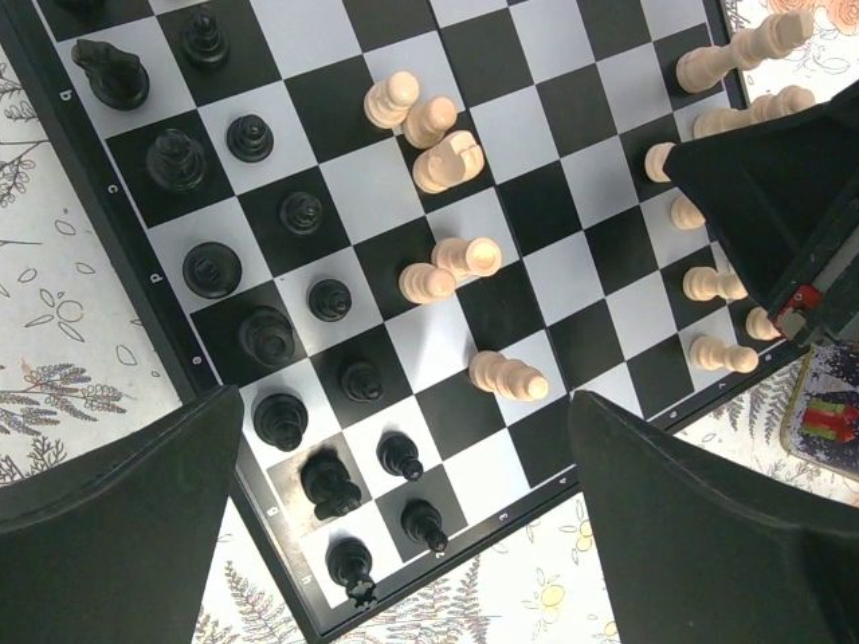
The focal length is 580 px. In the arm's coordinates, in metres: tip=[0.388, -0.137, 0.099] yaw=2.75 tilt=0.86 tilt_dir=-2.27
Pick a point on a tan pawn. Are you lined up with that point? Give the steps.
Tan pawn: pixel (431, 117)
Spot straight below the gripper: (348, 367)
Offset right in the picture ~ 0.024 m
Offset up in the picture ~ 0.088 m
Picture right, in the arm's axes = (cos(yaw), sin(yaw)) = (cos(2.75), sin(2.75)) = (-0.924, 0.382)
Picture up, in the arm's axes = (-sin(yaw), cos(yaw)) = (-0.382, -0.924)
Move = offset right * picture right + offset up * picture up = 0.024 * (-0.924, 0.382) + 0.088 * (-0.382, -0.924) = (-0.056, -0.072) m
Target = tip + move = (0.388, -0.137) + (-0.056, -0.072) = (0.332, -0.209) m
Distance to move = sqrt((-0.056)**2 + (-0.072)**2) = 0.091 m
Lined up (within 0.02 m)? 0.091 >= 0.02, so no
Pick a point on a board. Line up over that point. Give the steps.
Board: pixel (553, 67)
Spot straight below the gripper: (348, 367)
Offset right in the picture ~ 0.087 m
Offset up in the picture ~ 0.120 m
Picture right, in the arm's axes = (cos(yaw), sin(yaw)) = (cos(2.75), sin(2.75)) = (-0.924, 0.382)
Picture up, in the arm's axes = (-sin(yaw), cos(yaw)) = (-0.382, -0.924)
Move = offset right * picture right + offset up * picture up = 0.087 * (-0.924, 0.382) + 0.120 * (-0.382, -0.924) = (-0.126, -0.078) m
Target = tip + move = (0.388, -0.137) + (-0.126, -0.078) = (0.262, -0.215) m
Distance to move = sqrt((-0.126)**2 + (-0.078)**2) = 0.148 m
Lined up to begin with (within 0.02 m)? 0.148 >= 0.02, so no
